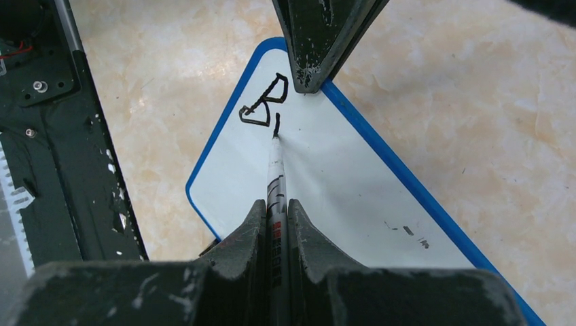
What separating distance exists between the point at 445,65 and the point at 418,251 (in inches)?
10.04

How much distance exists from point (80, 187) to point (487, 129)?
18.08 inches

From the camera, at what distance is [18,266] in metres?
0.323

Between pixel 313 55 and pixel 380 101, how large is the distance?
21.2cm

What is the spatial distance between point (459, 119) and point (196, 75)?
0.299 m

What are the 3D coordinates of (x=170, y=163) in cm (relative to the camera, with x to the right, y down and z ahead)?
(-13.3, -0.2, 33.0)

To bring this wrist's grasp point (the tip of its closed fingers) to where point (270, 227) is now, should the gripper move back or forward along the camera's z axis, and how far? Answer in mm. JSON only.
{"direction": "back", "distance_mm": 47}

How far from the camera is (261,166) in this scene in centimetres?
20.5

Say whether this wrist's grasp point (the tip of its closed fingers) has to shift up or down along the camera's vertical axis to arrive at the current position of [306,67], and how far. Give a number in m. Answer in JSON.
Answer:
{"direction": "up", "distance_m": 0.067}

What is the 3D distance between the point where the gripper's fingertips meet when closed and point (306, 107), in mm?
55

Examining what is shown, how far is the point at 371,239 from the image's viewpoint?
0.173 m

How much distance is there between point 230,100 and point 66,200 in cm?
26.2

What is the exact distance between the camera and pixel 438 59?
1.073 feet

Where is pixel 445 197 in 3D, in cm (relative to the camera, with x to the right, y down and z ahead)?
(17.1, 3.5, 31.8)

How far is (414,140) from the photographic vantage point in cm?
32.2

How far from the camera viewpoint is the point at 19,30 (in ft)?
1.054

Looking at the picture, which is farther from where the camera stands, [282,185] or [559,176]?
[559,176]

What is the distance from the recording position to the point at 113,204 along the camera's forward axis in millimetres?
328

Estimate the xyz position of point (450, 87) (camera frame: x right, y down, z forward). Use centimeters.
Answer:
(18.1, -8.6, 32.5)

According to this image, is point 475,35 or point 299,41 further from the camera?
point 475,35

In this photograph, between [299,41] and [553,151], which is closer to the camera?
[299,41]

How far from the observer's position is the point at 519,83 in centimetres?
32.2

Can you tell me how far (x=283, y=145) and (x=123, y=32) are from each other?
28.4 cm

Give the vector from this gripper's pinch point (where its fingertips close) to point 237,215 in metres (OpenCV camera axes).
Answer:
(-0.040, 0.023, 0.106)

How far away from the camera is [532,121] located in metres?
0.320
